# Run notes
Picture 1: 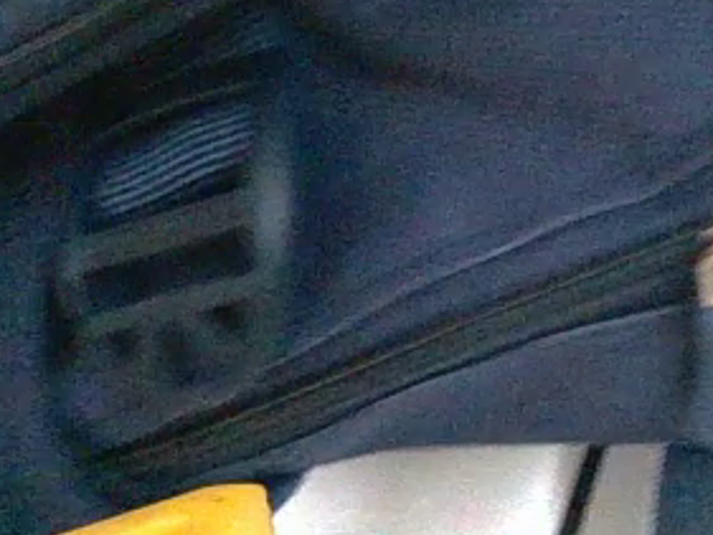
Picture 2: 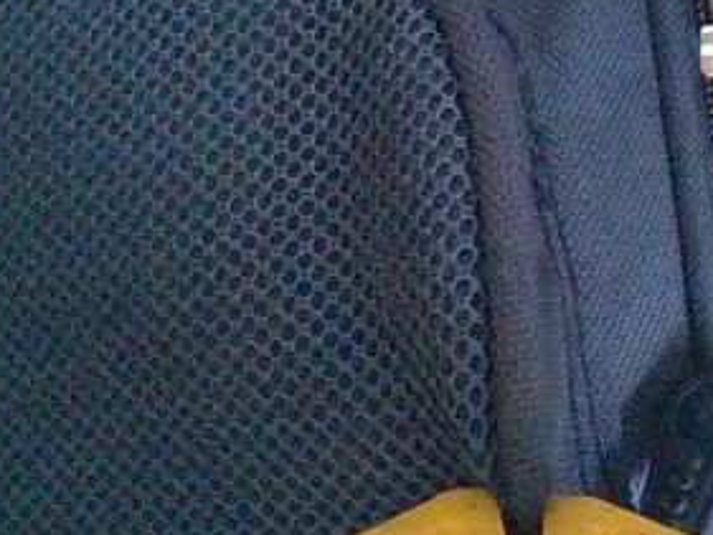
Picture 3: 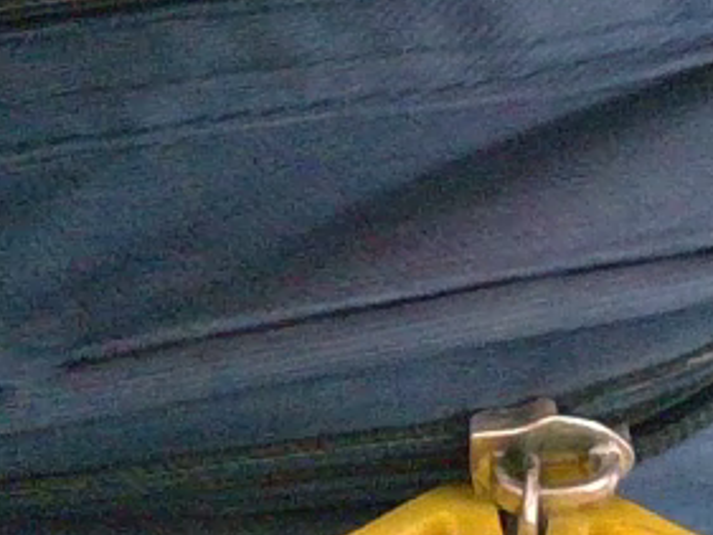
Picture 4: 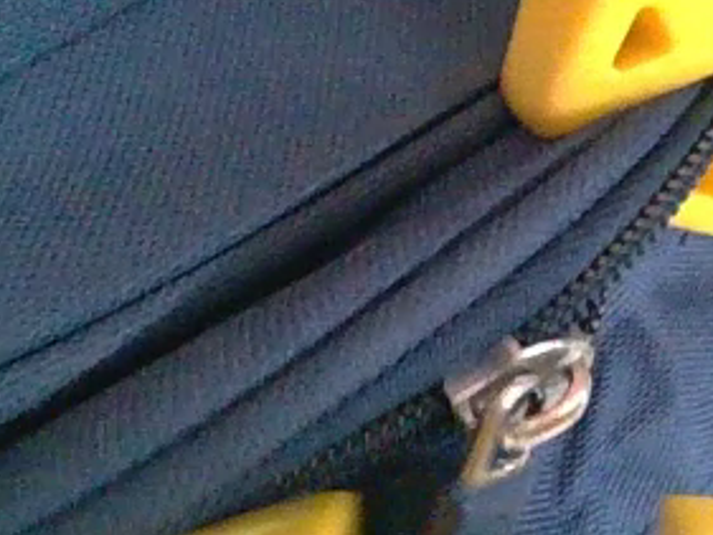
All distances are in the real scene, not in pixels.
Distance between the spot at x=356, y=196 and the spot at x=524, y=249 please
My estimate is 18 mm.

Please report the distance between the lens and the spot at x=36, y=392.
Approximately 87 mm.

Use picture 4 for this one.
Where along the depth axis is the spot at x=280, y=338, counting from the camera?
The spot at x=280, y=338 sits about 86 mm away.

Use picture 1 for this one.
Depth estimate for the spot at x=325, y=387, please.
Maybe 121 mm.

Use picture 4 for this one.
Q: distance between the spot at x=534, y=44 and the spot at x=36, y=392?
About 54 mm, straight-line.

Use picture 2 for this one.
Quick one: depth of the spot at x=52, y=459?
About 131 mm from the camera.

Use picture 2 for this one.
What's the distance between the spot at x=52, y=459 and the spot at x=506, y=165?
They're about 68 mm apart.

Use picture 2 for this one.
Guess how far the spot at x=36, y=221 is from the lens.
132 mm from the camera.

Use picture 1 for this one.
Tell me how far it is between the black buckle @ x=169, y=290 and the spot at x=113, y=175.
About 17 mm, straight-line.

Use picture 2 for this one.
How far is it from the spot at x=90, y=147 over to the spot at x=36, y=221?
The distance is about 12 mm.

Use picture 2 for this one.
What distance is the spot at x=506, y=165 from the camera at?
That's 103 mm.

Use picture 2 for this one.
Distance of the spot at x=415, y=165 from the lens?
The camera is 109 mm from the spot at x=415, y=165.

